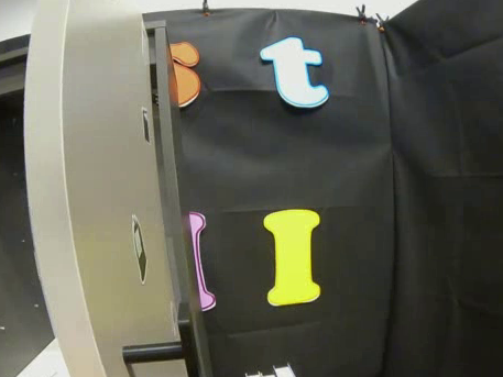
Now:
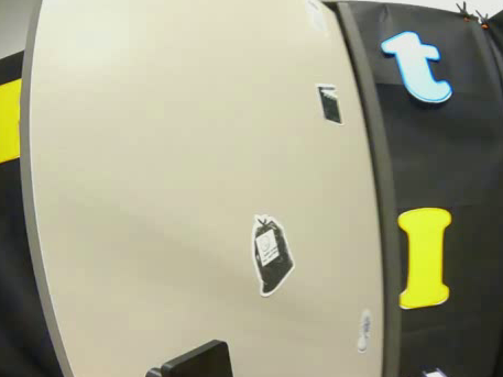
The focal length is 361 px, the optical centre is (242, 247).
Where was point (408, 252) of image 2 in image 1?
[275, 251]
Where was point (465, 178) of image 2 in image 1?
[338, 180]
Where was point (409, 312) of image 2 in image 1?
[279, 309]
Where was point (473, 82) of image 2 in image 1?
[357, 86]
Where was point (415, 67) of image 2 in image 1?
[292, 73]
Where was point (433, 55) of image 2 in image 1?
[314, 60]
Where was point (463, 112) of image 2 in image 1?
[344, 116]
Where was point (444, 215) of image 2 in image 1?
[312, 217]
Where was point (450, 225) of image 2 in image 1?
[319, 226]
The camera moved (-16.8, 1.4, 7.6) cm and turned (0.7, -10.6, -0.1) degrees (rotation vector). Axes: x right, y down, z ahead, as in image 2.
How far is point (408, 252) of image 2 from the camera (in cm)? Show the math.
Same point in image 1: (275, 251)
Lens distortion: too large to triangulate
Depth by eye ~ 88.3 cm
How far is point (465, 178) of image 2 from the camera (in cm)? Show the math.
Same point in image 1: (338, 180)
Lens distortion: too large to triangulate
Depth by eye ~ 83.4 cm
